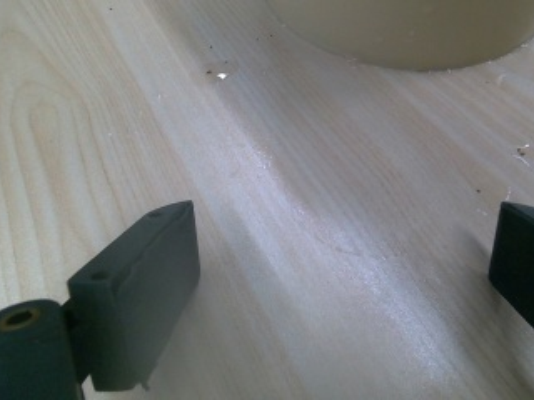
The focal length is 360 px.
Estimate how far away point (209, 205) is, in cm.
11.3
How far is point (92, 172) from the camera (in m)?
0.119
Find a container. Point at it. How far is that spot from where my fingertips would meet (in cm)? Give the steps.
Where the fingertips would meet: pixel (339, 227), depth ≈ 11.2 cm
Container: pixel (409, 27), depth ≈ 12.4 cm
Ahead = object depth - fingertip depth = 12.4 - 11.2 = 1.2 cm
Right of the fingertips ≈ 2.5 cm
Down from the fingertips ≈ -6.8 cm
Distance = √(ahead² + right² + down²) = √(1.2² + 2.5² + (-6.8)²) = 7.3 cm
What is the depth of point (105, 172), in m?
0.119
